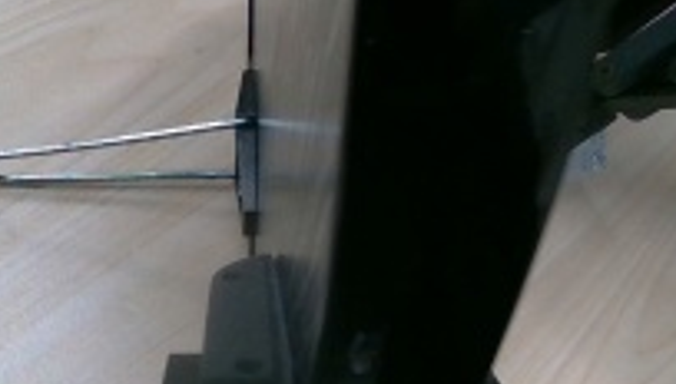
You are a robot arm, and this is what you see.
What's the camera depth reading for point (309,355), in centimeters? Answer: 6.4
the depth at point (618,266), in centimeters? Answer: 24.7
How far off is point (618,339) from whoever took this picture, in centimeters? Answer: 23.2
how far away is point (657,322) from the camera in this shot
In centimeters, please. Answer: 24.0
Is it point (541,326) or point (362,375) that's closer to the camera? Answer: point (362,375)
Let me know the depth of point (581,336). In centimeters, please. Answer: 22.8
